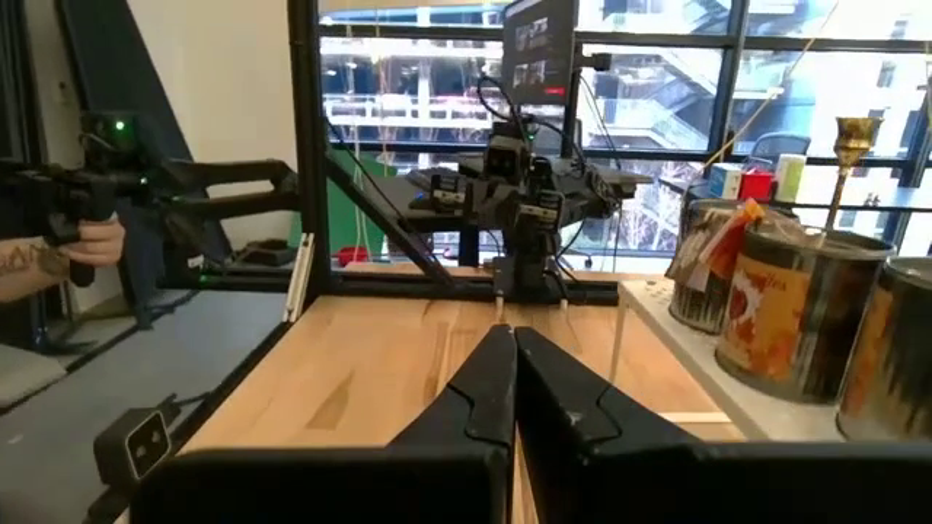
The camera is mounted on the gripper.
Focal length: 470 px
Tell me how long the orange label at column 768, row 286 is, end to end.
around 67 mm
